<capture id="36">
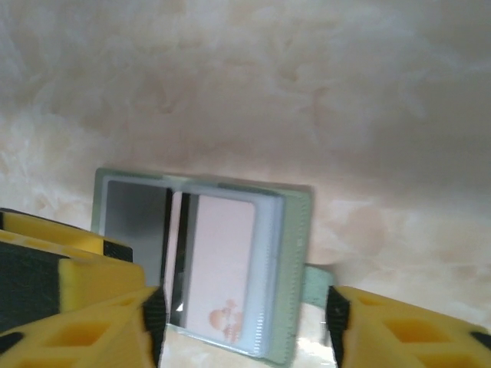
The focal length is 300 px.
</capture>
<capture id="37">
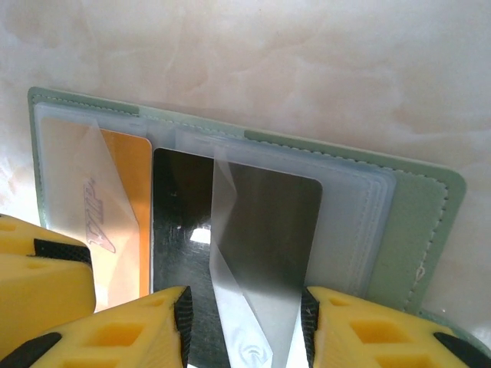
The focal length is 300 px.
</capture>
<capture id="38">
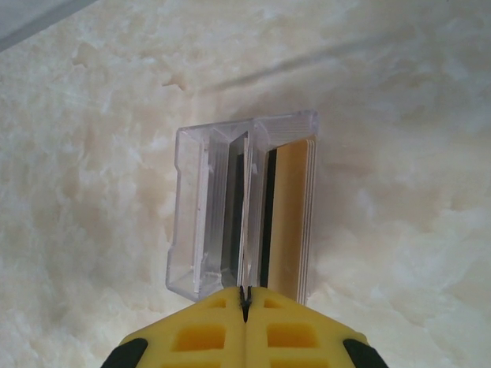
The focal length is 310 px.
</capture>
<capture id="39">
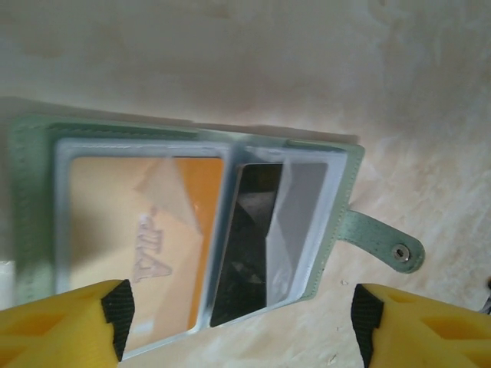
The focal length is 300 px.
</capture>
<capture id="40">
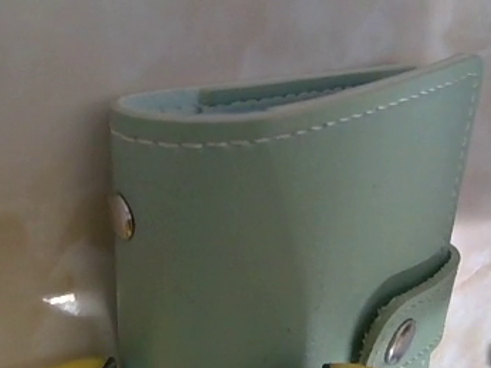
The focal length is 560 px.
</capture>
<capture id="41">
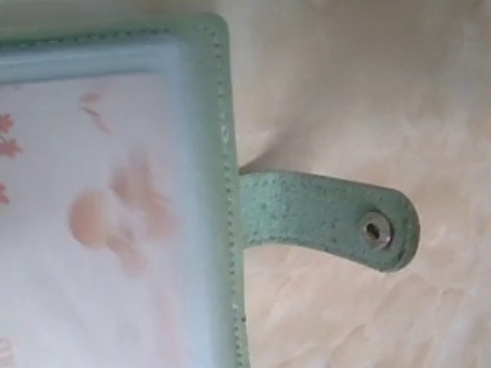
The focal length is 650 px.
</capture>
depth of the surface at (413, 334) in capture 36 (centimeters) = 7.0
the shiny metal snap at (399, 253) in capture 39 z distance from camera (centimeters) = 17.0
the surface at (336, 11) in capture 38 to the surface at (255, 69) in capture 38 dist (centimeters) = 6.3
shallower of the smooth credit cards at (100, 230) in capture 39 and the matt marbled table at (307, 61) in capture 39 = smooth credit cards
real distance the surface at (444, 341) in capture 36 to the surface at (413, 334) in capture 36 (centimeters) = 1.0
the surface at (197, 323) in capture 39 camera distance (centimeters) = 14.6
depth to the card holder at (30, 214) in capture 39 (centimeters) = 9.6
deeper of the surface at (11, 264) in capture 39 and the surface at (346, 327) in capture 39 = surface at (346, 327) in capture 39
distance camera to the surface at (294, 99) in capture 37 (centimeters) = 8.6
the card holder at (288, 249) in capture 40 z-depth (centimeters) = 8.3
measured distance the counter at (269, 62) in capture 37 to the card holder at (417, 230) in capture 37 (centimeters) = 6.0
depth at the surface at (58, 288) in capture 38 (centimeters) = 34.7
